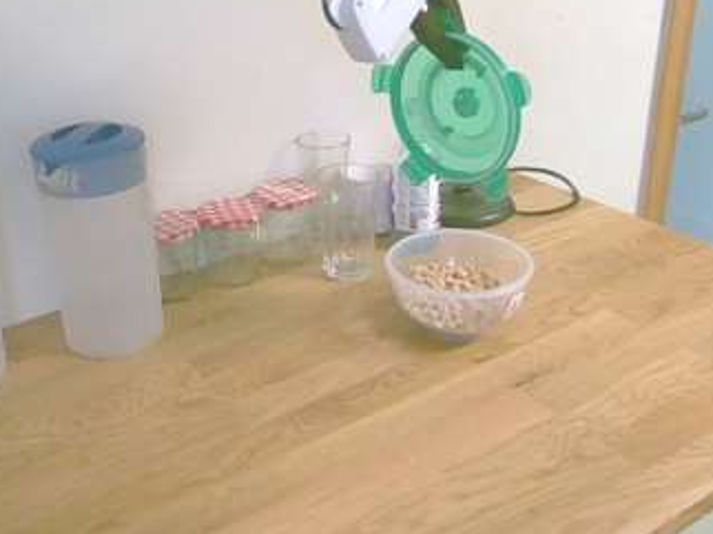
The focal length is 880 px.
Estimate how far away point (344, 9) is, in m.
0.750
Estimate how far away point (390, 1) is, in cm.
77.4
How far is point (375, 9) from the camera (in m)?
0.767
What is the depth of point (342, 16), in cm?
75.6
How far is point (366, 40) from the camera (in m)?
0.764
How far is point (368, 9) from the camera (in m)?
0.758
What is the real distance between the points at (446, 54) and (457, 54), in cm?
1.1
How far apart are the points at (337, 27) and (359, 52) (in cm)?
3.2
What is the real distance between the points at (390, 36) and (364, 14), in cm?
4.0
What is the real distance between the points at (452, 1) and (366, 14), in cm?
12.7
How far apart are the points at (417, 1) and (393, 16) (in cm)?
3.4
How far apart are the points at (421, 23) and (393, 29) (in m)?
0.056
